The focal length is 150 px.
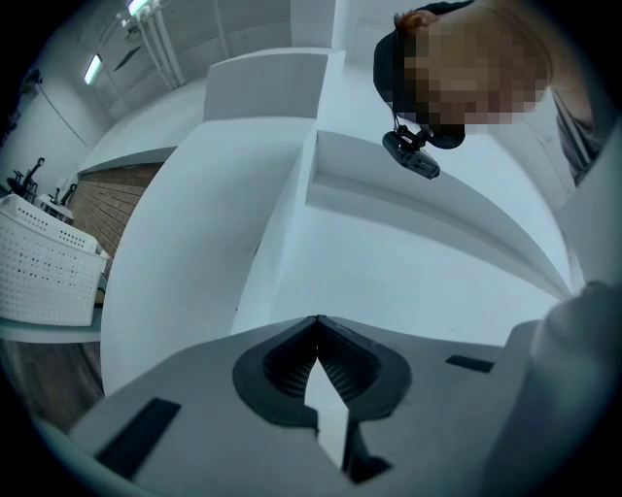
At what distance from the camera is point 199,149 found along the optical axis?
27.1cm

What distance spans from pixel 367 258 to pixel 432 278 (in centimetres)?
23.2

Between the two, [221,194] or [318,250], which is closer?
[221,194]

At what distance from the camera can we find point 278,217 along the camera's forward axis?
239mm

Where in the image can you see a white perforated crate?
(49,272)

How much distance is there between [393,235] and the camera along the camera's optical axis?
16.44 inches

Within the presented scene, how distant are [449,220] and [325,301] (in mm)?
559

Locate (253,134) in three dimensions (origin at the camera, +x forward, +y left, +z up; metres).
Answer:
(0.281, 0.142, 0.265)

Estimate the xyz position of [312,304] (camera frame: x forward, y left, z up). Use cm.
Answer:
(35.3, 0.2, -14.5)

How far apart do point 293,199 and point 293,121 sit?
21.3 centimetres

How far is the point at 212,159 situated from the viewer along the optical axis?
0.255m

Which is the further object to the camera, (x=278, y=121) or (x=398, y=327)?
(x=398, y=327)

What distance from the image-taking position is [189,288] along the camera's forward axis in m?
0.173

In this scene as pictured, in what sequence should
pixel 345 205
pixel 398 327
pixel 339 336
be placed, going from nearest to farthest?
1. pixel 339 336
2. pixel 398 327
3. pixel 345 205

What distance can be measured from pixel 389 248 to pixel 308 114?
433 mm

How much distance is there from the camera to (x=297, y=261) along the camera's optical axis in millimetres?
385

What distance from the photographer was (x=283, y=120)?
0.300 m

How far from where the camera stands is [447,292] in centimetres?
36.5
